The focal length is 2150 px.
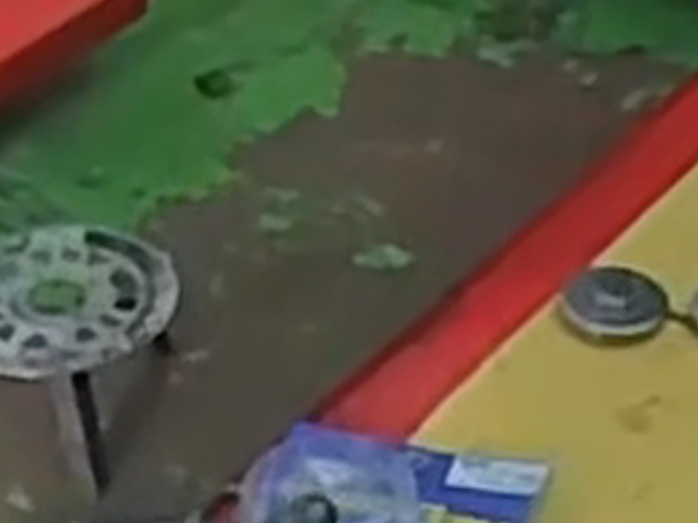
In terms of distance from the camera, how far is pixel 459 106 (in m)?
2.516

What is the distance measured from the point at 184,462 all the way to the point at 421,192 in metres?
0.485

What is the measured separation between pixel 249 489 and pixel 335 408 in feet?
0.410

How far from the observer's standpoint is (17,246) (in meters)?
2.050

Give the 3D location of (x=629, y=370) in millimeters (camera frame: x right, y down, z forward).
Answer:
(137, 53, 1044)

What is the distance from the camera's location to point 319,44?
2.599 m

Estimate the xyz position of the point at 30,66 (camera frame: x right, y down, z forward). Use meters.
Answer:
(-0.353, -0.217, 2.414)

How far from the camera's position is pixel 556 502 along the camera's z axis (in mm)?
968

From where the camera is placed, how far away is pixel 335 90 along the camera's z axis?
2.567 metres

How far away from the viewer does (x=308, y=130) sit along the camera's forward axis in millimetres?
2444

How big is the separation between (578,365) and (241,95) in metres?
1.518

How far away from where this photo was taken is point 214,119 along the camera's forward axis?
8.162 ft

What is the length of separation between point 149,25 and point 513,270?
4.921 ft

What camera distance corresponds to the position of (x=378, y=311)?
2.224 meters

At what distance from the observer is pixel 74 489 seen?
2021mm

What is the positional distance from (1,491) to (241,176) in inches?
20.32

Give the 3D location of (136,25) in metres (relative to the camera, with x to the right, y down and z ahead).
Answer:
(-0.245, -0.272, 2.503)
